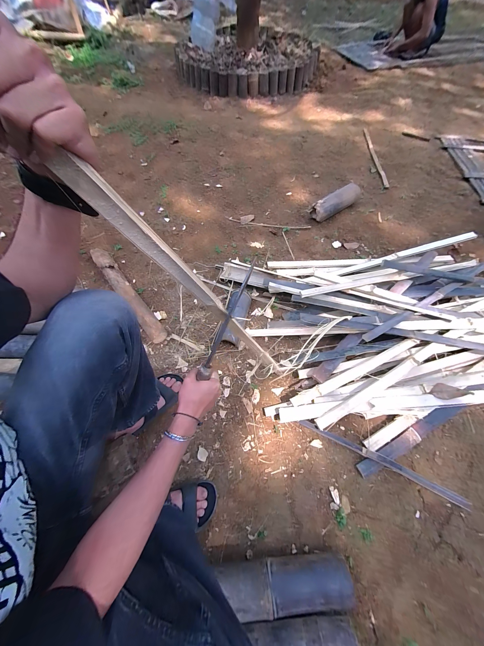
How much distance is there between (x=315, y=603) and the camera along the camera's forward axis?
0.47 meters

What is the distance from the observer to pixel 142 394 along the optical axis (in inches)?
22.92

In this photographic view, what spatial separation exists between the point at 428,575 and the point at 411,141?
2.52m

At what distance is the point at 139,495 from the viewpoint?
32.3 cm

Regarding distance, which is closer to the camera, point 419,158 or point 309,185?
point 309,185

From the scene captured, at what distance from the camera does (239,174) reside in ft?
4.80

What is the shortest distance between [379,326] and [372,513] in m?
0.56

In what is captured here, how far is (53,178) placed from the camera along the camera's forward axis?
8.31 inches

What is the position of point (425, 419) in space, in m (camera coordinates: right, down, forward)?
(0.598, 0.313, 0.704)

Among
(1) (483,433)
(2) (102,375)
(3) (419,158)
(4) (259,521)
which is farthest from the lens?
(3) (419,158)

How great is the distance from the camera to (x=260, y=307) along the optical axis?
3.127 feet

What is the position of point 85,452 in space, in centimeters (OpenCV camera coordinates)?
(-28.8, 23.9, 39.9)

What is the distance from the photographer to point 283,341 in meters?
0.88

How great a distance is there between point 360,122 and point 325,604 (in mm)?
2786

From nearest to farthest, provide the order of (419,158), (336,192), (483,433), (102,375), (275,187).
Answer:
(102,375) → (483,433) → (336,192) → (275,187) → (419,158)

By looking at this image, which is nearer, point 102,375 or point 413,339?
point 102,375

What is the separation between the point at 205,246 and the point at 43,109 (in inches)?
39.32

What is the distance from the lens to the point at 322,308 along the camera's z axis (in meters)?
0.91

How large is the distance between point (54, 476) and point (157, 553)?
0.749 ft

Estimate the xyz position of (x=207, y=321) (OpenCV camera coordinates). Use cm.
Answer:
(-14.4, -0.7, 89.7)

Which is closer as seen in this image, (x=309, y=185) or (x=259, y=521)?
(x=259, y=521)

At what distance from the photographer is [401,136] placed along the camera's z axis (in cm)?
172.9

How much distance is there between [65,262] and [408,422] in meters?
0.97
